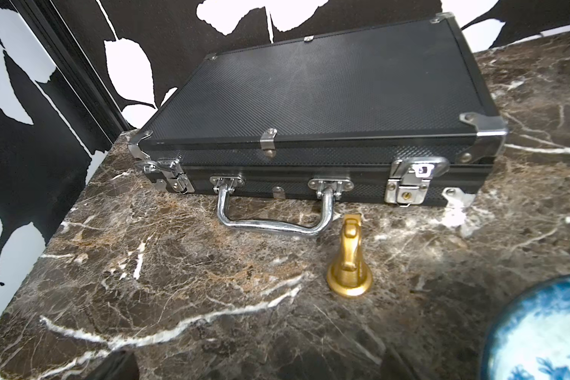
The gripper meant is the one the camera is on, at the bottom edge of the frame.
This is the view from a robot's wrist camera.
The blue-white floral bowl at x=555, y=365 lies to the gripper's right.
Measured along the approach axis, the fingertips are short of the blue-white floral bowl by 0.013 metres.
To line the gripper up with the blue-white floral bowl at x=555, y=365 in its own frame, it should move 0.135 metres right and 0.021 metres down.
